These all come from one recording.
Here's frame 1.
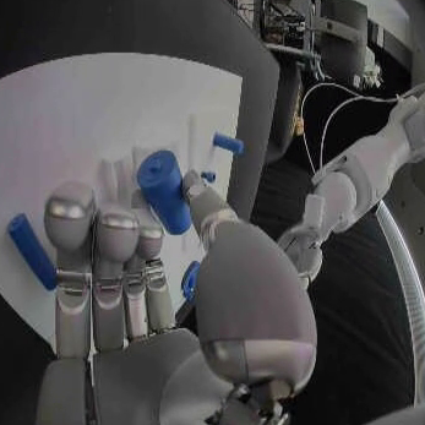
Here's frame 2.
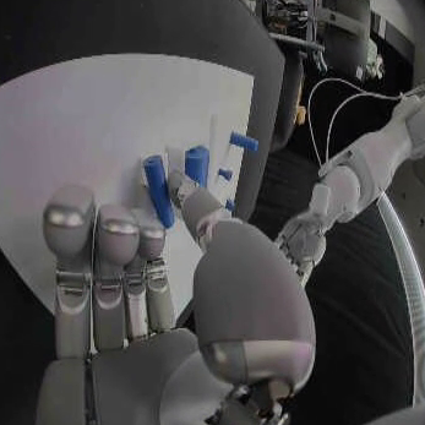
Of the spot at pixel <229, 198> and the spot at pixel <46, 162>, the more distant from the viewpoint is the spot at pixel <229, 198>.
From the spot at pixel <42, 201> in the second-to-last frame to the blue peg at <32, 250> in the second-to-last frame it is twenty-eight millimetres.
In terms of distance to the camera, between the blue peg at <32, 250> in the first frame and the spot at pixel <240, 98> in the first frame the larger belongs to the spot at pixel <240, 98> in the first frame.
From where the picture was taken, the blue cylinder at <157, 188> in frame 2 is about one hundred twenty-five millimetres away.
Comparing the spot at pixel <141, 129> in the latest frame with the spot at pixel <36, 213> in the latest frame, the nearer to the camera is the spot at pixel <36, 213> in the latest frame.
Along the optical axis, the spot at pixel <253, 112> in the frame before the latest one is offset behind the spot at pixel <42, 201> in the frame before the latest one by three hundred seven millimetres.
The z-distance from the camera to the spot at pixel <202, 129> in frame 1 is two hundred five millimetres.
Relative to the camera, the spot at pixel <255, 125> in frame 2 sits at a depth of three hundred eighty-three millimetres.
